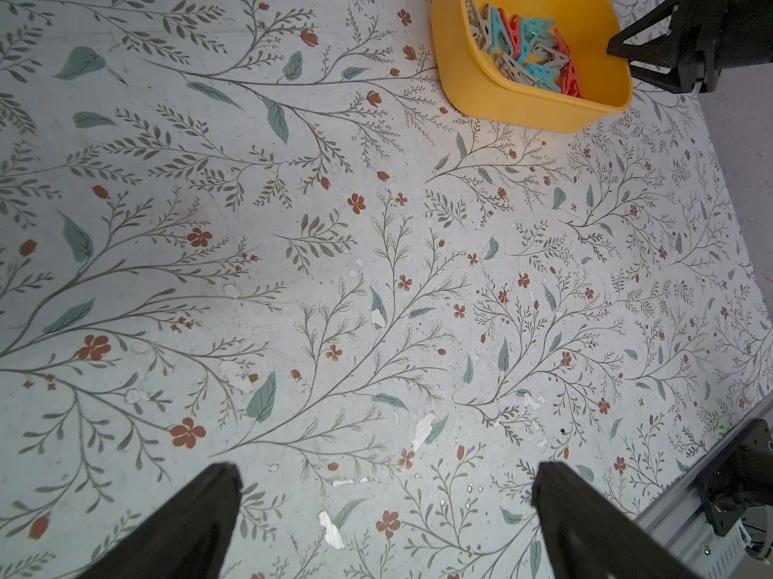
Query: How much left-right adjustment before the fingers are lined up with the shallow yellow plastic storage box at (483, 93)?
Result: It's 8.1 cm to the right.
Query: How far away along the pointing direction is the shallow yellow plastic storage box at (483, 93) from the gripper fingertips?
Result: 30.9 cm or so.
